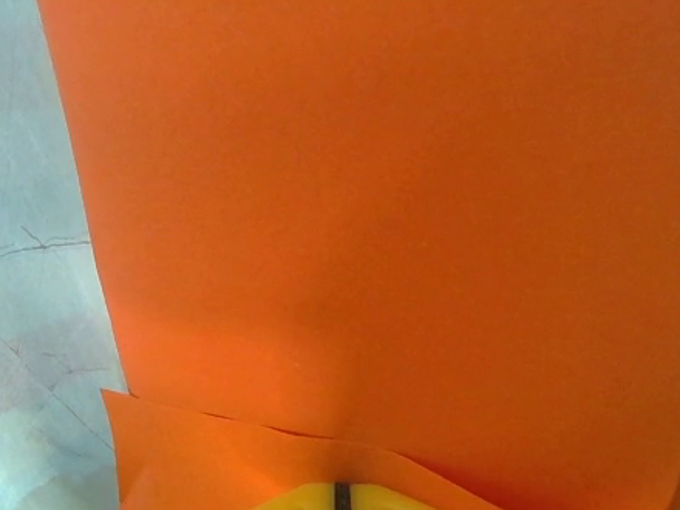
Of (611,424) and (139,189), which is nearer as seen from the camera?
(611,424)

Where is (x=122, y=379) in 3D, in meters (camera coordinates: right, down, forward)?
(-0.044, 0.025, 0.122)

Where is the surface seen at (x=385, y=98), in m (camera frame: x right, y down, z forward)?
(0.005, -0.017, 0.068)

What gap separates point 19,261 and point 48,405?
1.49 inches

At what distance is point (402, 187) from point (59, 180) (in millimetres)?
74

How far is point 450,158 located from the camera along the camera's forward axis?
6.6cm

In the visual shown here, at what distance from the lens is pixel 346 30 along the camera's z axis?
2.68 inches

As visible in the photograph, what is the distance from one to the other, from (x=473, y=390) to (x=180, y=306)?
5.1 cm

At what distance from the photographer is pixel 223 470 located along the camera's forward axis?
0.106 m

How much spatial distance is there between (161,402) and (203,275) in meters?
0.032

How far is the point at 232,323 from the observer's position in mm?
93

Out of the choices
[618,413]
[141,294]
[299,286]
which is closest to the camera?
[618,413]

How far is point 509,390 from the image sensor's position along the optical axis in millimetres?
69

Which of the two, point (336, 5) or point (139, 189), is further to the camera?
point (139, 189)

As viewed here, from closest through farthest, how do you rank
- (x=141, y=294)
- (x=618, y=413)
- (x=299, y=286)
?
(x=618, y=413) → (x=299, y=286) → (x=141, y=294)

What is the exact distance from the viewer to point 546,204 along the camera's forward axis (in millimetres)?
61

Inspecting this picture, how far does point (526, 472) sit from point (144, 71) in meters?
0.074

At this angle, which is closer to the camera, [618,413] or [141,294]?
[618,413]

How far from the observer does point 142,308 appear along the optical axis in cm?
10.5

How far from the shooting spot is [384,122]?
0.069 meters

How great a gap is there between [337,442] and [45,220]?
76mm

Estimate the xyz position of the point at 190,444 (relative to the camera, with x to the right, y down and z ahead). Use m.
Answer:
(-0.027, 0.035, 0.109)

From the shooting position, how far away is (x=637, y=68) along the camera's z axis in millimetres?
54
